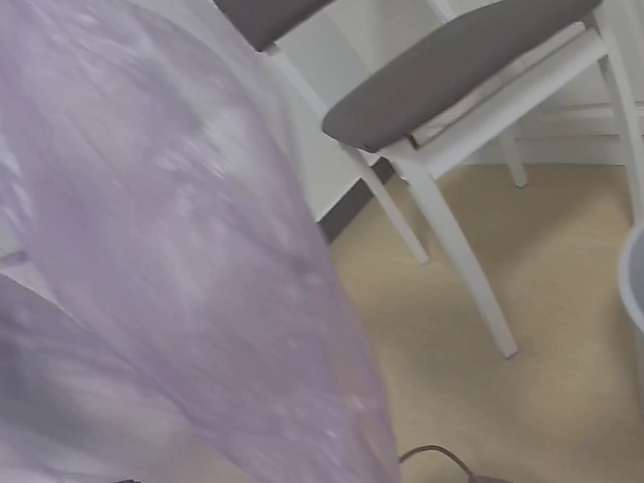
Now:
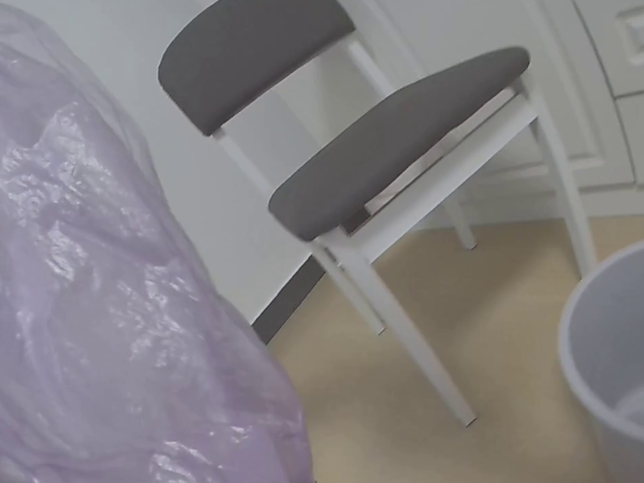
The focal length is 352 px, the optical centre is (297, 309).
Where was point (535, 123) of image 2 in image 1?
[605, 60]
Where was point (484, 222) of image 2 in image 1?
[537, 160]
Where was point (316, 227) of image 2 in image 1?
[378, 141]
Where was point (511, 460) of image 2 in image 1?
[551, 394]
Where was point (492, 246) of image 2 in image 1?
[545, 186]
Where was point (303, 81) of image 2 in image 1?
[357, 2]
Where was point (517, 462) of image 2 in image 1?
[556, 397]
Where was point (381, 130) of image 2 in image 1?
[448, 50]
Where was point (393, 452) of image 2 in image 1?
[433, 379]
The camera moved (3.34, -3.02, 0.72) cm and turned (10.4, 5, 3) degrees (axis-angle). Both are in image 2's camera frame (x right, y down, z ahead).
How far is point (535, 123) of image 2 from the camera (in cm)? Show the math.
Same point in image 1: (605, 60)
Lens distortion: too large to triangulate
Depth by eye ≈ 38.6 cm
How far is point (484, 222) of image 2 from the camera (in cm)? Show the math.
Same point in image 1: (537, 160)
Lens distortion: too large to triangulate
Depth by eye ≈ 87.1 cm
